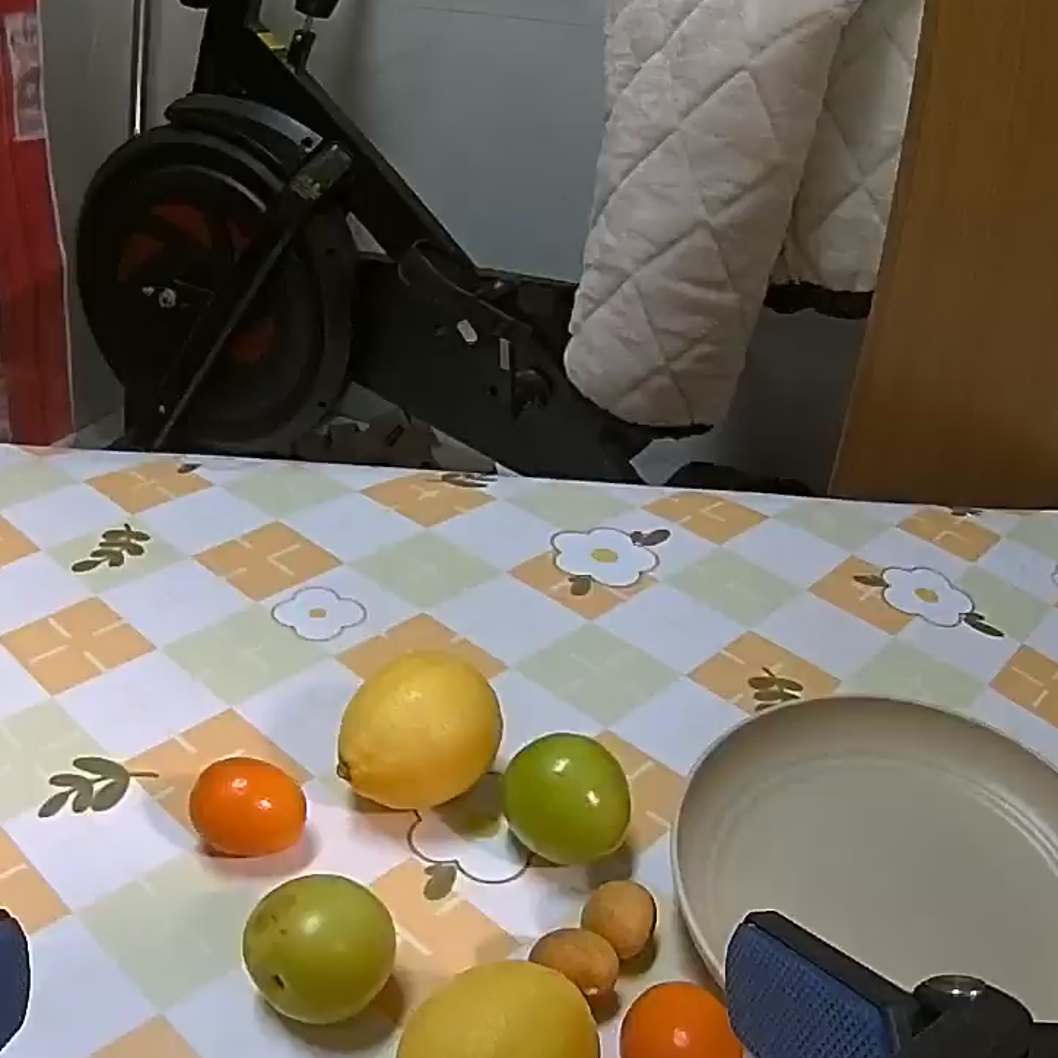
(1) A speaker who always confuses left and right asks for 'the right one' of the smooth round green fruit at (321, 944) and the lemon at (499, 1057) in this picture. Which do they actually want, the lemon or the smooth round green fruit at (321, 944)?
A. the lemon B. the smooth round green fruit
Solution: B. the smooth round green fruit
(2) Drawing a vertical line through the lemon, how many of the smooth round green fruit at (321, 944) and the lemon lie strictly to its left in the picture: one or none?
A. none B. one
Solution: B. one
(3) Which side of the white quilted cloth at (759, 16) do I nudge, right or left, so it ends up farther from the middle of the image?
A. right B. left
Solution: B. left
